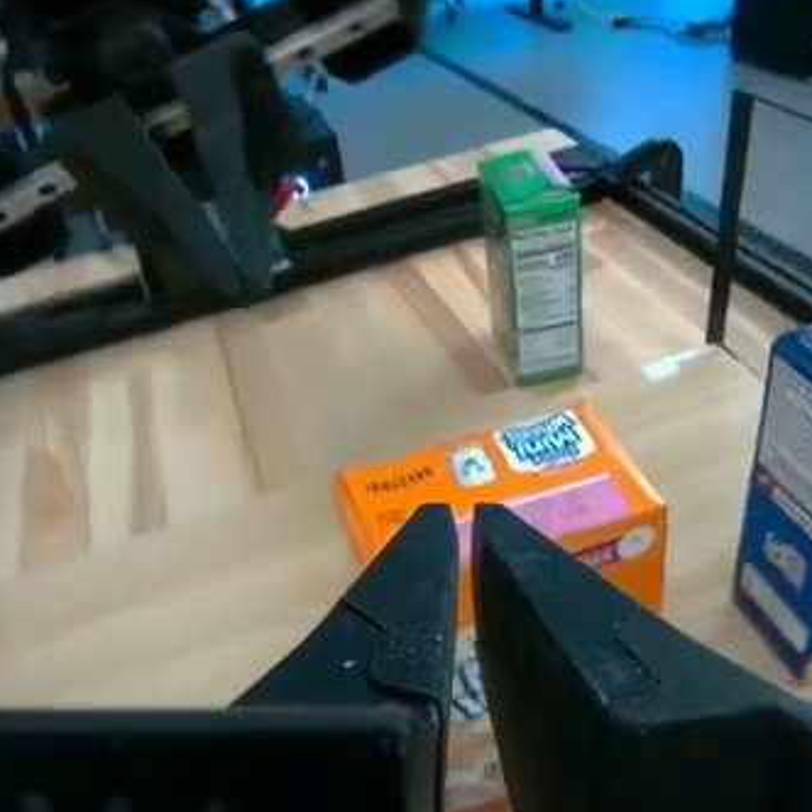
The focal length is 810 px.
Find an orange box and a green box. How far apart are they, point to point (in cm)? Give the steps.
Orange box: at (544, 465), depth: about 19.5 cm
Green box: at (529, 194), depth: about 43.6 cm
Difference in the image plane: about 13.5 cm
Depth difference = 43.6 - 19.5 = 24.1 cm
Total distance = sqrt(difference in the image plane^2 + depth difference^2) = sqrt(13.5^2 + 24.1^2) = 27.6 cm
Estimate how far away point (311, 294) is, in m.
0.634
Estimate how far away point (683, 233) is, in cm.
60.0
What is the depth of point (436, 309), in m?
0.588
